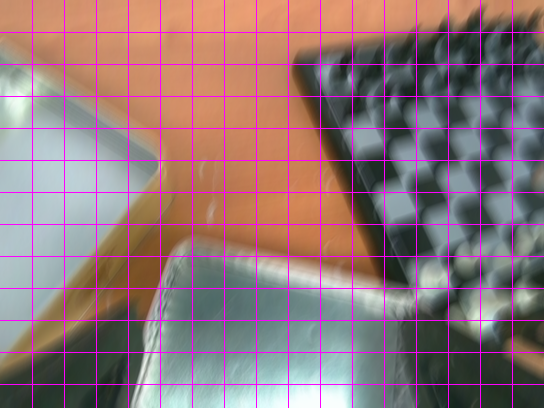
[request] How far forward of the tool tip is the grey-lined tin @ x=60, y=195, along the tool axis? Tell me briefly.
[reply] Around 154 millimeters forward.
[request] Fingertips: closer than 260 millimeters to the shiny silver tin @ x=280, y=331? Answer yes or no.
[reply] Yes
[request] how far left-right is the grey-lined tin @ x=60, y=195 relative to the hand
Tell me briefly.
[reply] For the grey-lined tin @ x=60, y=195: 159 millimeters to the left.
